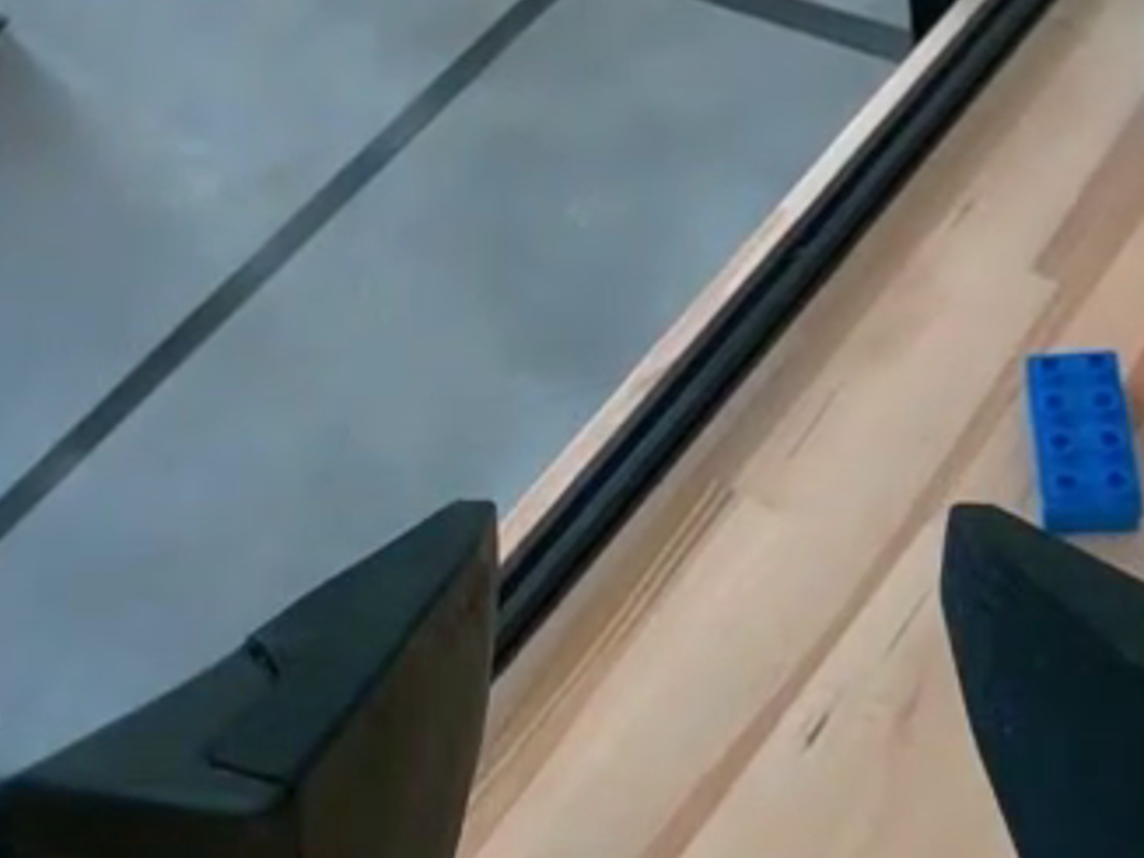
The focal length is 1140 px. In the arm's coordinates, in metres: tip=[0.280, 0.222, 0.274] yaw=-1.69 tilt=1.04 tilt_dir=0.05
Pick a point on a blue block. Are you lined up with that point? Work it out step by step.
Blue block: at (1075, 400)
Spot straight below the gripper: below the image
Error right in the image ≈ 0.075 m
Error up in the image ≈ 0.182 m
Image right, in the arm's axes = (cos(yaw), sin(yaw)) = (cos(-1.69), sin(-1.69)) = (-0.119, -0.993)
Image up, in the arm's axes = (-sin(yaw), cos(yaw)) = (0.993, -0.119)
Move = error right · image right + error up · image up = 0.075 · (-0.119, -0.993) + 0.182 · (0.993, -0.119) = (0.172, -0.096) m
New position = tip + move = (0.280, 0.222) + (0.172, -0.096) = (0.452, 0.126) m
Distance to move = √(0.172² + (-0.096)²) = 0.197 m
Lined up (within 0.02 m)? 0.197 ≥ 0.02, so no
